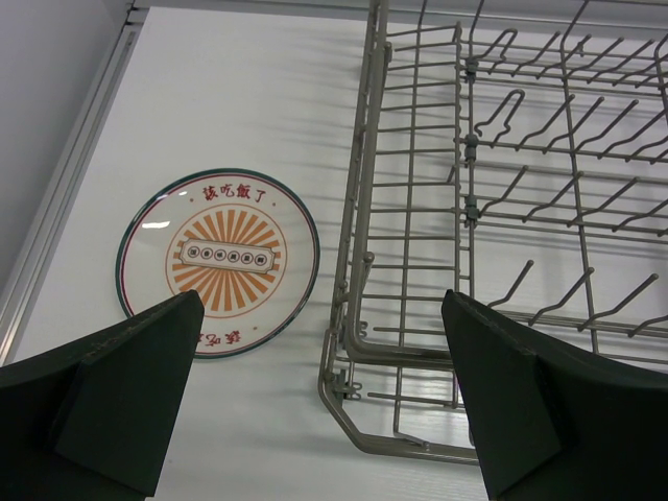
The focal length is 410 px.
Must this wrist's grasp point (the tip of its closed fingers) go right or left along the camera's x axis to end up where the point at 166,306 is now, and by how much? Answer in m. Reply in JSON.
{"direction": "left", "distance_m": 0.046}

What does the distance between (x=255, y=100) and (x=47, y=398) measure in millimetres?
477

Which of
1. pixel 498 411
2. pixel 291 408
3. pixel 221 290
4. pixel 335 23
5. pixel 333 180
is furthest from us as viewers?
pixel 335 23

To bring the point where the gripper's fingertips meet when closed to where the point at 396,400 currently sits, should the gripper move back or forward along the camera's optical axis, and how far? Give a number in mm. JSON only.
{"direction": "forward", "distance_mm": 215}

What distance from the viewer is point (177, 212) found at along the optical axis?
43.1cm

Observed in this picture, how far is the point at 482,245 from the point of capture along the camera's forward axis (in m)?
0.416

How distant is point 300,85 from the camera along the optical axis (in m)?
0.504

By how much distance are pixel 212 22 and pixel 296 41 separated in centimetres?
12.4

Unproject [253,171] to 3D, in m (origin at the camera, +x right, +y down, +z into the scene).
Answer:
(-0.091, -0.085, 0.440)

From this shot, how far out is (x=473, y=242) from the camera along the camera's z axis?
15.57 inches

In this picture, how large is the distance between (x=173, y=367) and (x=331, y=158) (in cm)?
37.0

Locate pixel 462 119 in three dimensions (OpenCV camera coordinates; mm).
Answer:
(144, -150, 467)

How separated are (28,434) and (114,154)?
480 mm

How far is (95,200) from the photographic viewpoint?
1.481 feet

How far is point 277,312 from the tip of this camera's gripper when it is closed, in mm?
252

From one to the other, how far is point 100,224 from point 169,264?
0.100 meters

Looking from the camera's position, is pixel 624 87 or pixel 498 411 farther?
pixel 624 87

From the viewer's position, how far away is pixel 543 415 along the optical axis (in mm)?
77

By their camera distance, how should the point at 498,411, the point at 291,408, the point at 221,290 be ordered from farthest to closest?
the point at 221,290, the point at 291,408, the point at 498,411

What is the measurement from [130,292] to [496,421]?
1.275 feet

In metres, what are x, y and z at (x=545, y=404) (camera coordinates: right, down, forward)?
(0.039, 0.029, 0.077)

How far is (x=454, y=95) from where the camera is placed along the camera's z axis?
1.576 ft

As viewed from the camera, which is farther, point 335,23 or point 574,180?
point 335,23

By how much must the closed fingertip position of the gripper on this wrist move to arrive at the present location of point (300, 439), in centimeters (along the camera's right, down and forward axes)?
(-2.6, 14.8, 20.8)

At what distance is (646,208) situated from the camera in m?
0.428

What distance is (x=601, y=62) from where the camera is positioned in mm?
490
